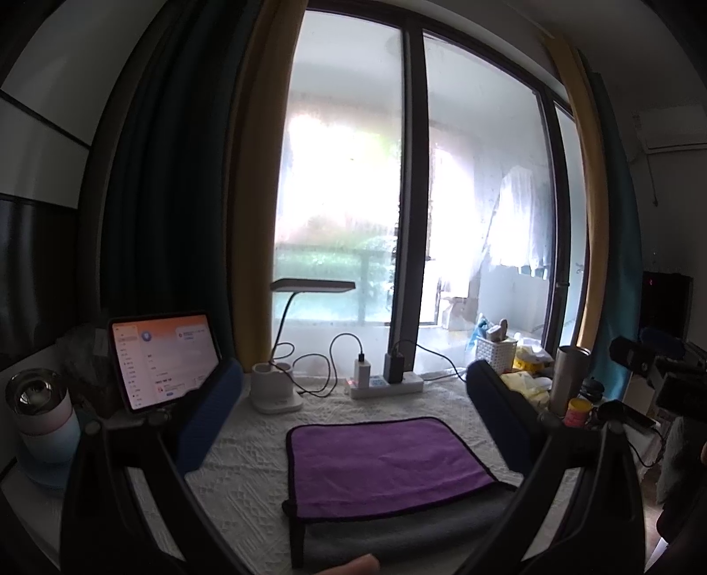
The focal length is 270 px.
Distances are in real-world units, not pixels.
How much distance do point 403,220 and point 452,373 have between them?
480mm

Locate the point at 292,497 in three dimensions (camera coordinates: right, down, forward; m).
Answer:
(-0.075, 0.269, 0.264)

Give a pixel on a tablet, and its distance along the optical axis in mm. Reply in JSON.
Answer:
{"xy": [163, 358], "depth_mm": 416}

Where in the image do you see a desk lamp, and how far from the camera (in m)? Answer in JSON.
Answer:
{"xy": [278, 393], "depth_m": 0.522}

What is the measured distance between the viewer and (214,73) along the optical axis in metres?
0.415

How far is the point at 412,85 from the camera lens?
0.728 metres

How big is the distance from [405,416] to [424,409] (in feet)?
0.179

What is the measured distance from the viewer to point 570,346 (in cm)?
47.0

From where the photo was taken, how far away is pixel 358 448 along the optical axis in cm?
38.9

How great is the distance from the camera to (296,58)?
64.1 cm

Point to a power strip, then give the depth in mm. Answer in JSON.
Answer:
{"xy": [384, 385], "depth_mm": 608}

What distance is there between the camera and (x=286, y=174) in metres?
0.697

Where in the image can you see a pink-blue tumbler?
(39, 420)

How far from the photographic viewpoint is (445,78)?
0.772 metres

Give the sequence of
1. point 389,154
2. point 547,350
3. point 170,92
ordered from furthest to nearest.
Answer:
1. point 547,350
2. point 389,154
3. point 170,92

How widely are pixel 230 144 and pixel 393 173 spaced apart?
1.633 feet

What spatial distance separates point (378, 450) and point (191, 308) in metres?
0.488

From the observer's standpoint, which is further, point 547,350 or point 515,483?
point 547,350

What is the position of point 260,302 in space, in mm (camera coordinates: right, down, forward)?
(-204, 35, 584)

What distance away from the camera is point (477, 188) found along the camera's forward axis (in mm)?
857

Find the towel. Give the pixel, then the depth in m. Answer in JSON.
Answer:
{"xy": [380, 464], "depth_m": 0.348}

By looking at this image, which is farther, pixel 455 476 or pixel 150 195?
pixel 150 195
